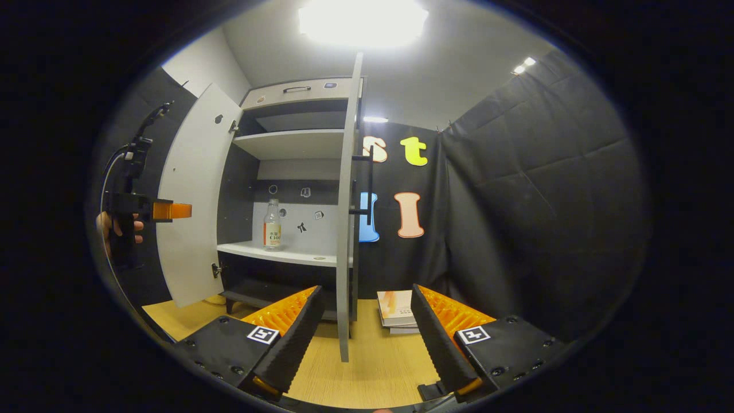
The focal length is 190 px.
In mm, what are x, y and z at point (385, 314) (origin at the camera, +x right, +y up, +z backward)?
(65, -423, -564)

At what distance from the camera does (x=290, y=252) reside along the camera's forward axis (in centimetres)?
57.8

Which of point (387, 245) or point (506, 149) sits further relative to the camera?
point (387, 245)

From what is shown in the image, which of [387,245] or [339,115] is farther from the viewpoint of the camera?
[387,245]

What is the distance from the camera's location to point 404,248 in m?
1.037

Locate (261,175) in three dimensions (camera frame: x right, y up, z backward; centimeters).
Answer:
(-51.6, 19.8, -77.2)

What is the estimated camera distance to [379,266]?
3.238 feet

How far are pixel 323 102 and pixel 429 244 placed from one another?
3.398ft

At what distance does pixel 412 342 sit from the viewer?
0.480 metres

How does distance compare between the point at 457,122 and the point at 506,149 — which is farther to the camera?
the point at 457,122

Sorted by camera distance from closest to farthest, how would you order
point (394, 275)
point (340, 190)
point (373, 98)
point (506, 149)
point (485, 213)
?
point (340, 190)
point (506, 149)
point (485, 213)
point (394, 275)
point (373, 98)

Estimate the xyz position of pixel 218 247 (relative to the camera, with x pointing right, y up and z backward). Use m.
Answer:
(-0.539, -0.149, -0.485)

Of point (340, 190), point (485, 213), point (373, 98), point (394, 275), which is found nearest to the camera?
point (340, 190)

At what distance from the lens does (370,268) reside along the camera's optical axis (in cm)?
97.1

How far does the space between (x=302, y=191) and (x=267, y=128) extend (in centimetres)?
41.0

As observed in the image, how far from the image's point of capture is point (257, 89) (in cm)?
51.8

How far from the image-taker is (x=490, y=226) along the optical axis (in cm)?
78.7

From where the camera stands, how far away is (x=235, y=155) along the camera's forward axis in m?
0.548

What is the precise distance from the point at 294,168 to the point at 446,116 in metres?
1.287

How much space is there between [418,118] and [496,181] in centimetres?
88.9

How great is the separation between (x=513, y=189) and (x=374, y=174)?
775 millimetres

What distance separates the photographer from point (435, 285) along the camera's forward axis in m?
1.031

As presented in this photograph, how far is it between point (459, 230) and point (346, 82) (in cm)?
104.9
